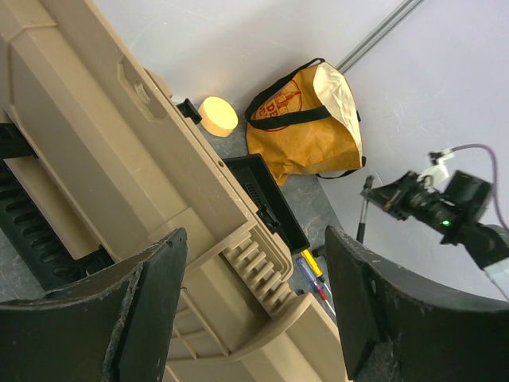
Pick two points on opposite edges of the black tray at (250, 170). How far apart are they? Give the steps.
Actual size ≈ 28.1 cm
Opposite edges: (241, 157), (301, 250)
Size in the image = √((301 − 241)² + (250 − 157)²) = 111 px
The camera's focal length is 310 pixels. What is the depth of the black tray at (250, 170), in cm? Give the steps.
Depth = focal length × actual size ÷ size in the image = 310 × 28.1 ÷ 111 = 78.5 cm
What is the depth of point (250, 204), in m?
0.545
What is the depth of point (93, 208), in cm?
21.8
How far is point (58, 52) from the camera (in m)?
0.190
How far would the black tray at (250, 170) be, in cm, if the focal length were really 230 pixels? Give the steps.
Depth = focal length × actual size ÷ size in the image = 230 × 28.1 ÷ 111 = 58.2 cm
